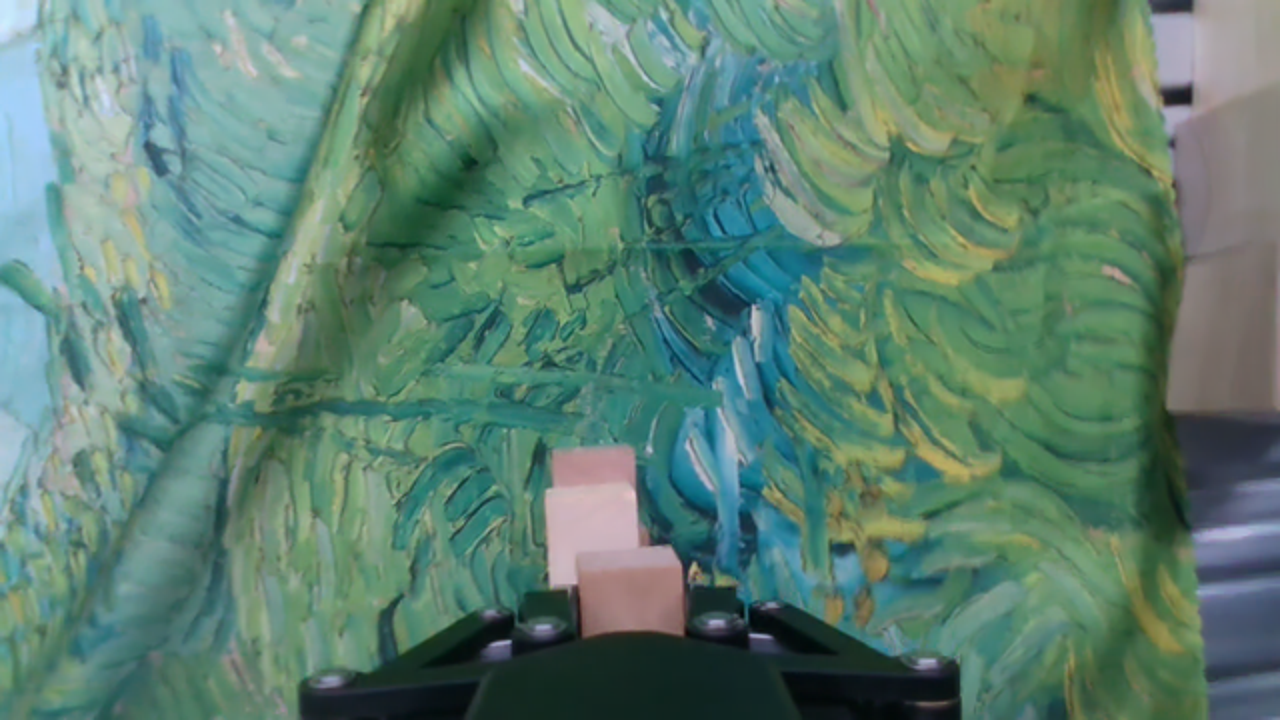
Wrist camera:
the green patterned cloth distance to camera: 36.7 cm
